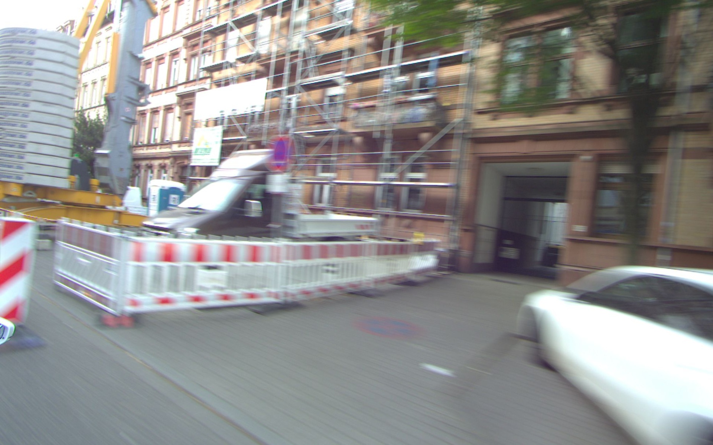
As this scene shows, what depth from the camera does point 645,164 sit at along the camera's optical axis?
21.6ft

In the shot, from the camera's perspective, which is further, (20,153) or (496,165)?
(496,165)

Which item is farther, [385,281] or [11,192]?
[11,192]

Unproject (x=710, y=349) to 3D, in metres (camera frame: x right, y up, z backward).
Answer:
(2.16, -0.69, -2.24)

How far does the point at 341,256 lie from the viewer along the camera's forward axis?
6849 mm

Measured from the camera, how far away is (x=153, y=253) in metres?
4.71

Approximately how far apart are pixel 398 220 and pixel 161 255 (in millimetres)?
9753

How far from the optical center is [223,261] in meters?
5.27

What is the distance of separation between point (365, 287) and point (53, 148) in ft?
31.0

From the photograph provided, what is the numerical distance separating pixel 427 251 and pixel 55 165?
10599mm

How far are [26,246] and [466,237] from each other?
10.9 m

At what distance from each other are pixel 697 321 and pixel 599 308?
1078 millimetres

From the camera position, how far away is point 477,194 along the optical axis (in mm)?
12155

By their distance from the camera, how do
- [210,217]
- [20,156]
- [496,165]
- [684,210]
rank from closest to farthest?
[210,217] < [684,210] < [20,156] < [496,165]

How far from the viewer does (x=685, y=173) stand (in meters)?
8.98

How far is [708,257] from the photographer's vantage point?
8.66 meters

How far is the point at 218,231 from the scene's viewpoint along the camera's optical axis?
7.13 metres

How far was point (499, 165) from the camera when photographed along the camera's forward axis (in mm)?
12820

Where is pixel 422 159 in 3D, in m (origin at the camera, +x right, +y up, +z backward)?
(2.60, 2.83, -14.78)

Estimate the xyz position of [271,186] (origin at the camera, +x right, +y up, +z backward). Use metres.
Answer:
(-1.44, 0.74, -6.12)

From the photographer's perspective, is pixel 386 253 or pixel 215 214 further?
pixel 386 253

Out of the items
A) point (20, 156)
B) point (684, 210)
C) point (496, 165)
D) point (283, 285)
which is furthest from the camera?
point (496, 165)

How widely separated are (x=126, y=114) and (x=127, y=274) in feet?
27.5
